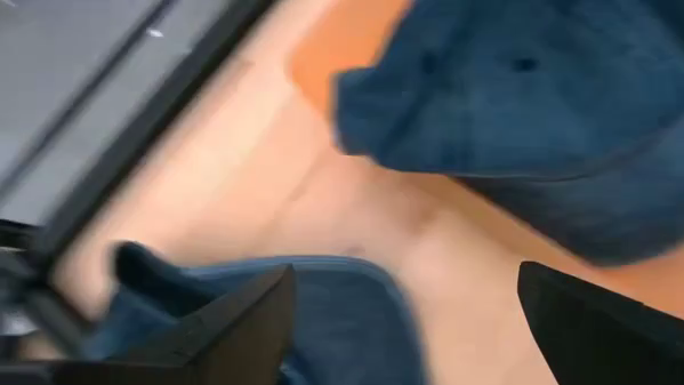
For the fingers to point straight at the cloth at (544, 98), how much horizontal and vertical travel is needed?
6.4 centimeters right / 4.6 centimeters up
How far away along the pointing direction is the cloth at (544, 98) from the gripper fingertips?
~6.6 centimeters
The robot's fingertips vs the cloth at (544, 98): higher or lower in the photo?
lower
